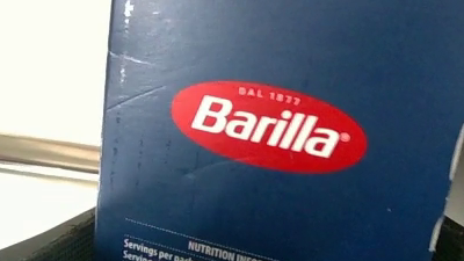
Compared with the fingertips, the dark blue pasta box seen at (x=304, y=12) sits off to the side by 0.4 inches to the right.
